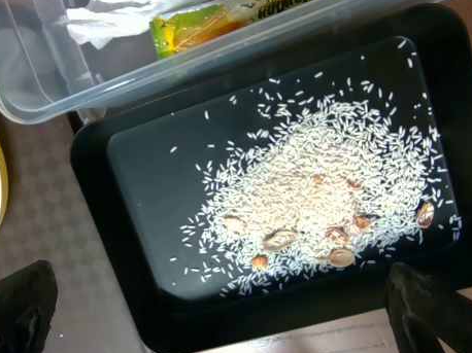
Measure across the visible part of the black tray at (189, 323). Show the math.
Actual size ≈ 20.0 cm
Edges: (258, 60), (332, 318)
Size in pixels = √((332 − 258)² + (318 − 60)²) = 268 px
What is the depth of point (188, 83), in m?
0.236
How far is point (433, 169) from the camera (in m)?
0.250
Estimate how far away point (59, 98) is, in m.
0.230
